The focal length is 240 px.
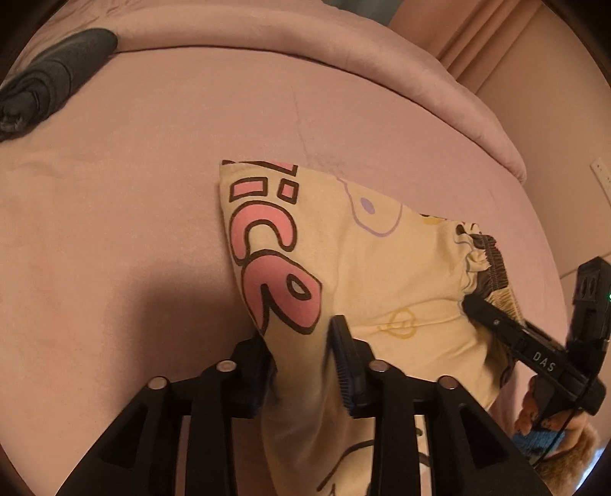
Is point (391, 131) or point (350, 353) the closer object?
point (350, 353)

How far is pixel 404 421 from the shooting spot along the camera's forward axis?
47 mm

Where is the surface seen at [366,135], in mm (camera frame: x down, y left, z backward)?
(-147, -72, -237)

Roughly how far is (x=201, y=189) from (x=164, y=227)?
0.125 ft

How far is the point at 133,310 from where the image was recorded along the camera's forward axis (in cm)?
9.5

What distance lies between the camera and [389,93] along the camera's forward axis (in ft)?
1.130

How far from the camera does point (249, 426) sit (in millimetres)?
97

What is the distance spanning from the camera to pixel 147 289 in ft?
0.336

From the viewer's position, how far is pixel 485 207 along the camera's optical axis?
0.279 metres

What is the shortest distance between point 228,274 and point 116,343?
0.073 meters

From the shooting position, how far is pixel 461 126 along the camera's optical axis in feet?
1.357

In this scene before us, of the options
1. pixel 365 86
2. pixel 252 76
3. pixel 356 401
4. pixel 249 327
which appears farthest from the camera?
pixel 365 86

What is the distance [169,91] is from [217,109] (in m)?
0.079

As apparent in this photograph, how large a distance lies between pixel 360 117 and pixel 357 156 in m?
0.093

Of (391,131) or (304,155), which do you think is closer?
(304,155)

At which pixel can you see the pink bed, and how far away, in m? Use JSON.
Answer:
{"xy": [115, 228], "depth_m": 0.108}

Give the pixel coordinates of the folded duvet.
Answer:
[306,50]

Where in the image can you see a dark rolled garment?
(49, 84)

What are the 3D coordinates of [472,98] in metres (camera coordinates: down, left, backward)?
(-0.417, -0.427, -0.369)

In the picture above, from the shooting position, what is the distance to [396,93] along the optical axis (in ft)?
1.201

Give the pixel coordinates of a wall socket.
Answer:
(602,172)
